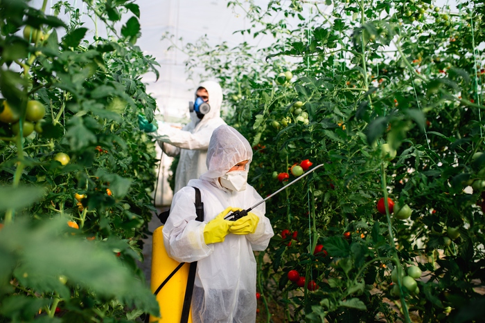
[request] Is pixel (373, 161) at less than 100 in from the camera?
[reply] yes
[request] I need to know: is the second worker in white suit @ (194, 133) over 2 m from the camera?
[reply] yes
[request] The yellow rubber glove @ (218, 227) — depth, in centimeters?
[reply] 208.3 cm
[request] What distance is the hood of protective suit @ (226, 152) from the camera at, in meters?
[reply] 2.215 m
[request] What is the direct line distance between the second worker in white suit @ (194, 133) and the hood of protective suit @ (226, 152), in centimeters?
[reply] 125.7 cm
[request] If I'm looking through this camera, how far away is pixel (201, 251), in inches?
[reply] 81.1 in
